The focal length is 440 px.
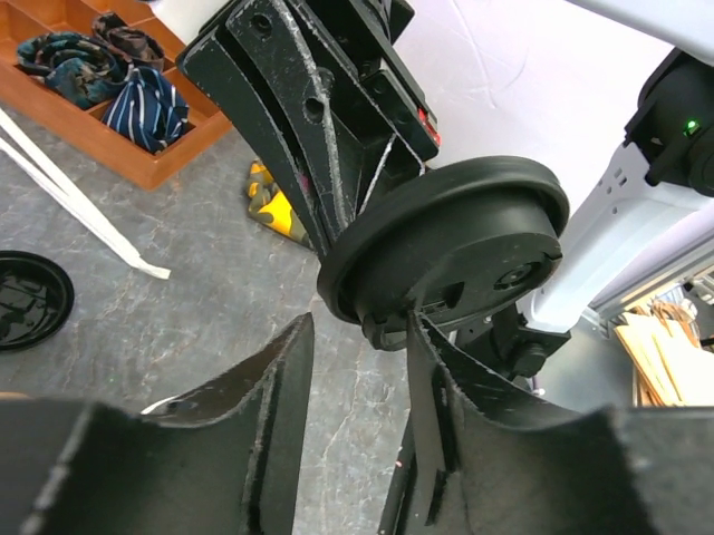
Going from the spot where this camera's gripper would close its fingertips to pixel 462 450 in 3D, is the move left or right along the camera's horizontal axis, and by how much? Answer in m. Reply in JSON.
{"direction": "right", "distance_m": 0.017}

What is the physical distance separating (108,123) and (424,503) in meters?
0.509

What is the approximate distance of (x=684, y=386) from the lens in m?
0.732

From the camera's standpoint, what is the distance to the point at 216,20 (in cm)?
15.9

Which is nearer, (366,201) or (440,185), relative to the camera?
(440,185)

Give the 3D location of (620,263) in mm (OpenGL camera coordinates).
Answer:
(223, 5, -375)

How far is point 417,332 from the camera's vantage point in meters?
0.126

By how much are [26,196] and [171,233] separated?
13.5cm

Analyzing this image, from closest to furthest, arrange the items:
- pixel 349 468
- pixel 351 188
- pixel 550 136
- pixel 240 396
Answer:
1. pixel 240 396
2. pixel 351 188
3. pixel 349 468
4. pixel 550 136

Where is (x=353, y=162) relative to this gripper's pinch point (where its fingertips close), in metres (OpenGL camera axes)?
(-0.003, 0.064, -0.036)

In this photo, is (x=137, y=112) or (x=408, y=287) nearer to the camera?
(x=408, y=287)

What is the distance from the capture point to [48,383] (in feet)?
1.129

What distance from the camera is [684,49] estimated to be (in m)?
0.246

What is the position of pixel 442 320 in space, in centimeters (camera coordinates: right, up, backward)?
(2.9, -1.9, -15.9)

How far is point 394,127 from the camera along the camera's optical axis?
19.1cm

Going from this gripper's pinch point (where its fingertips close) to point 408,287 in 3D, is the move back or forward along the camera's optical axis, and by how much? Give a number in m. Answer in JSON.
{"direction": "back", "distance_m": 0.029}

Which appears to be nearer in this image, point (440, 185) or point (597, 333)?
point (440, 185)

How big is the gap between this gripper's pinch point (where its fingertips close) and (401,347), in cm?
1.8

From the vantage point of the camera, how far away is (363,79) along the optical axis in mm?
176

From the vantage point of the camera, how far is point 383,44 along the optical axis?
0.590 ft

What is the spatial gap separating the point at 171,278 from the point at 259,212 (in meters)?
0.134

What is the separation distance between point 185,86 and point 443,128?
0.390m

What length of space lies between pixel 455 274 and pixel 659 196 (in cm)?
26.9

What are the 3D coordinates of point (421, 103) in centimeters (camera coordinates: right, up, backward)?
(2.6, 7.6, -20.0)

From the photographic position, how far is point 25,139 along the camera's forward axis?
456mm

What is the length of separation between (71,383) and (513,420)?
0.393 metres

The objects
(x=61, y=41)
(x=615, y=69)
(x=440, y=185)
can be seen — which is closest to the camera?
(x=440, y=185)
